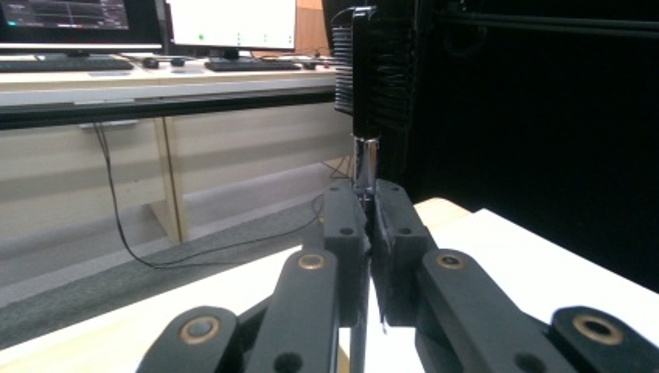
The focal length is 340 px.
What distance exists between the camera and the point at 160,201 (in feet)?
4.799

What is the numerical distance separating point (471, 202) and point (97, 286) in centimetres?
156.4

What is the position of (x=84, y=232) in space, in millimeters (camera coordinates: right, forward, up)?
(-1086, 1479, -202)

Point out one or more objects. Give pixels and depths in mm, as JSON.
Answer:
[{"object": "thin metal shaft", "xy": [366, 167], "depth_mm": 101}, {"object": "ribbed black handle", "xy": [376, 70], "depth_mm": 91}]

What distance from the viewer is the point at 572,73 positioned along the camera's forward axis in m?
1.041

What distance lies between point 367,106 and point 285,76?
1.491m

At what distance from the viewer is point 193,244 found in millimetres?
1583

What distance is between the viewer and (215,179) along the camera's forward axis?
1.527 metres

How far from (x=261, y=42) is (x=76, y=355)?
5.135ft

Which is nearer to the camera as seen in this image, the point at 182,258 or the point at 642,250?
the point at 642,250

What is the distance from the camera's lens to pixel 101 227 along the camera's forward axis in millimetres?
1515

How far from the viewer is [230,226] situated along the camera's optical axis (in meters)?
1.743

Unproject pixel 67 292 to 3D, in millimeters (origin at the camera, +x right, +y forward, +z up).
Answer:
(-999, 1272, -405)

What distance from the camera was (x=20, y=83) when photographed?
984 mm

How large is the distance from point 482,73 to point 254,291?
4.050 ft

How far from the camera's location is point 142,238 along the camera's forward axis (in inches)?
60.28

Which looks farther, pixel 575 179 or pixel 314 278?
pixel 575 179

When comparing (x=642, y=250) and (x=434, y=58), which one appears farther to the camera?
(x=434, y=58)
